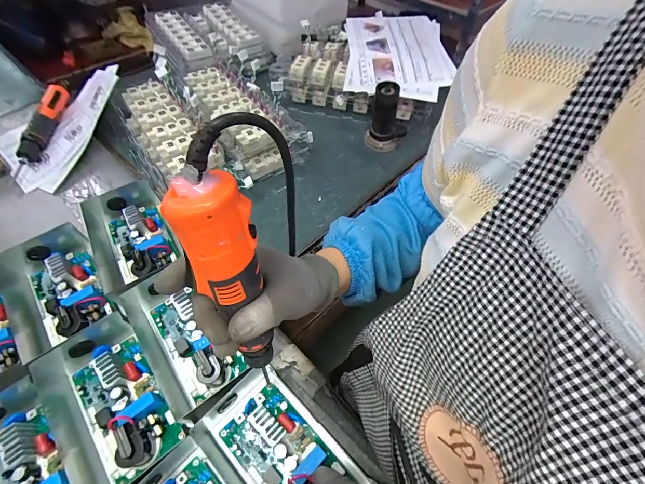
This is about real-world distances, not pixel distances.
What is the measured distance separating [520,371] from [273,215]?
50.7 centimetres

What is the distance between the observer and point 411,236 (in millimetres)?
360

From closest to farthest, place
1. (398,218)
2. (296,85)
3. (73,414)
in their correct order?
(398,218) < (73,414) < (296,85)

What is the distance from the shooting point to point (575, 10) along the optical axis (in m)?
0.163

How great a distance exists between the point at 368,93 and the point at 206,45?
494 mm

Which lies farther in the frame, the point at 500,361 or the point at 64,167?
the point at 64,167

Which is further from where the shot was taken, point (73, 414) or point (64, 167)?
point (64, 167)

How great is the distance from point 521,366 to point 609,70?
0.147m

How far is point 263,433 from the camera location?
0.359 metres

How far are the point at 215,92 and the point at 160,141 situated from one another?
209 mm

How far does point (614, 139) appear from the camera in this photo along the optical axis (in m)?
0.140

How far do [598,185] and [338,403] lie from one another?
38.5cm

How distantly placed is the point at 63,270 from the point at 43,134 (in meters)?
0.499

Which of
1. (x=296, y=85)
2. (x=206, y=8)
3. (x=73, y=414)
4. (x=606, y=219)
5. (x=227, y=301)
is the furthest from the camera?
(x=206, y=8)

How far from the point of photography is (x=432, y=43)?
2.671ft

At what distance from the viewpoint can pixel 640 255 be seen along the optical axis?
13.2cm

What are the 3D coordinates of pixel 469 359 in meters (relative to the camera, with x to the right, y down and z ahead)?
(0.086, 0.068, 0.186)

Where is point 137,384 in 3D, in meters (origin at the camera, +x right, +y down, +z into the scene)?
(-0.240, 0.184, 0.413)

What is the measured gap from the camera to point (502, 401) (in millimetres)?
170

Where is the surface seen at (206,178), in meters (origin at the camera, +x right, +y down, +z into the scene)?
(-0.066, -0.036, 0.180)

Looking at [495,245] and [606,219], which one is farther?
[495,245]

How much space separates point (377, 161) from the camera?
0.720 m

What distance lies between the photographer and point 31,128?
2.420 ft
